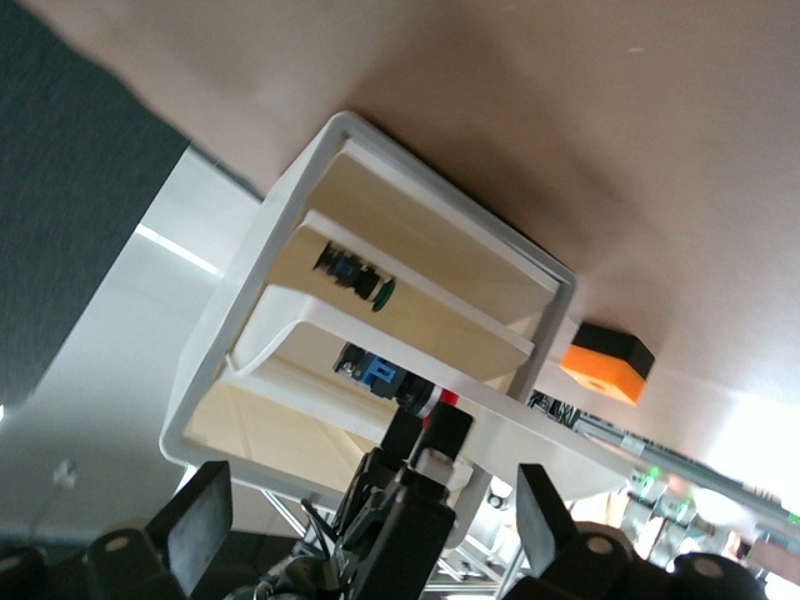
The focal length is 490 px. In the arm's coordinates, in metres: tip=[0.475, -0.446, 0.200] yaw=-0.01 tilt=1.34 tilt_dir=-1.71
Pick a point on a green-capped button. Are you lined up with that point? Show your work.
Green-capped button: pixel (355, 276)
Spot straight below the gripper: (622, 18)
Offset right in the picture ~ -0.098 m
Offset up in the picture ~ -0.277 m
Picture right, in the arm's axes = (cos(yaw), sin(yaw)) = (cos(-0.01), sin(-0.01)) = (1.000, -0.010)
Picture up, in the arm's axes = (-sin(yaw), cos(yaw)) = (0.010, 1.000)
Move = offset right * picture right + offset up * picture up = -0.098 * (1.000, -0.010) + (-0.277) * (0.010, 1.000) = (-0.101, -0.276) m
New position = tip + move = (0.475, -0.446) + (-0.101, -0.276) = (0.374, -0.722) m
Distance to move = sqrt((-0.101)**2 + (-0.276)**2) = 0.294 m
Lined up (within 0.02 m)? 0.294 >= 0.02, so no
